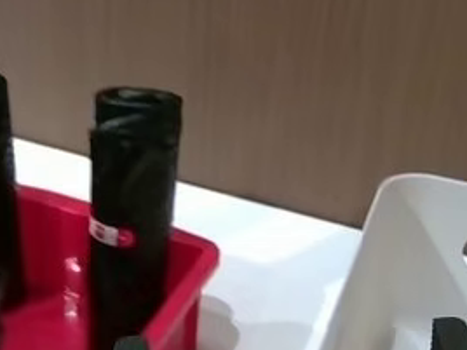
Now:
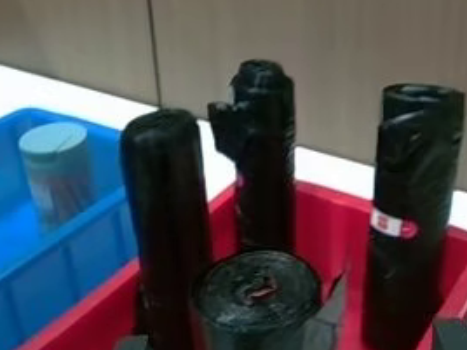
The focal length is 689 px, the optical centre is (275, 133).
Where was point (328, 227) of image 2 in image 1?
[58, 235]
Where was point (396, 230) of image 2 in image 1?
[112, 239]
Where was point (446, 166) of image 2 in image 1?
[163, 173]
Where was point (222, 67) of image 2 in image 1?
out of view
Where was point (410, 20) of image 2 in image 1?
[158, 18]
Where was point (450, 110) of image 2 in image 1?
[163, 115]
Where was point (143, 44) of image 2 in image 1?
out of view
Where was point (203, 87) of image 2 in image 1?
out of view
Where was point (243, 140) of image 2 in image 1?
out of view
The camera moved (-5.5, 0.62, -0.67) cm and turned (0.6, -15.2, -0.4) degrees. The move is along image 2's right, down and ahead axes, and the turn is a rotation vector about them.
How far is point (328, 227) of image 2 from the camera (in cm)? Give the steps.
In image 1: (58, 235)
Lens distortion: small
Corrected for the turn = (58, 235) rotated by (-0.6, 15.2, 0.4) degrees = (247, 237)
Disparity in x = 247 - 328 = -81 px
Pixels from centre = 247 - 275 = -28 px
Depth = (focal length * move right - pixels from centre * move ahead) / disparity = (689 * (-5.5) - (-28) * (-0.67)) / (-81) = (-3789.5 - 18.76) / (-81) = -3808.26 / (-81) = 47.0 cm
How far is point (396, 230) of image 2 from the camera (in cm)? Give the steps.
In image 1: (112, 239)
Lens distortion: small
Corrected for the turn = (112, 239) rotated by (-0.6, 15.2, 0.4) degrees = (297, 243)
Disparity in x = 297 - 396 = -99 px
Pixels from centre = 297 - 275 = 22 px
Depth = (focal length * move right - pixels from centre * move ahead) / disparity = (689 * (-5.5) - 22 * (-0.67)) / (-99) = (-3789.5 - (-14.74)) / (-99) = -3774.76 / (-99) = 38.1 cm
